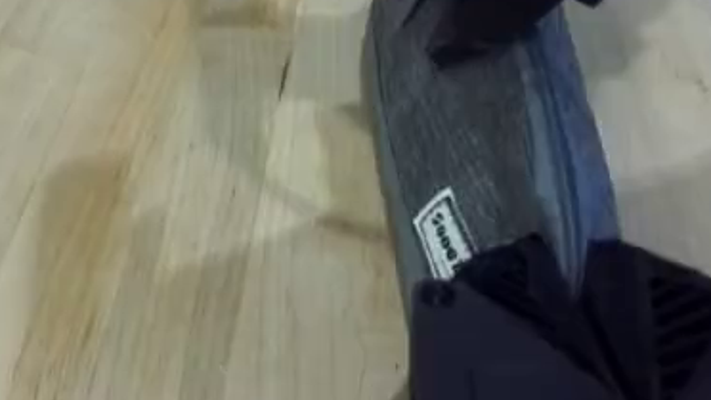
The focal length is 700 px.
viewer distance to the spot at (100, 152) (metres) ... 0.304
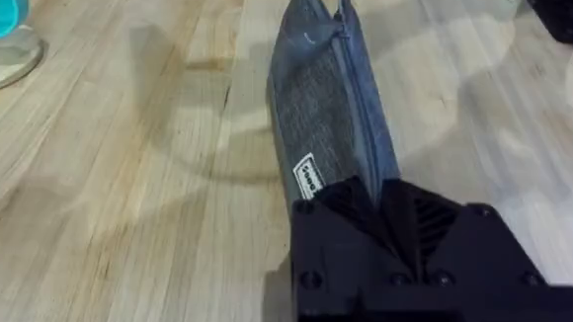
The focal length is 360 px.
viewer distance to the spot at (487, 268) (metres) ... 0.107
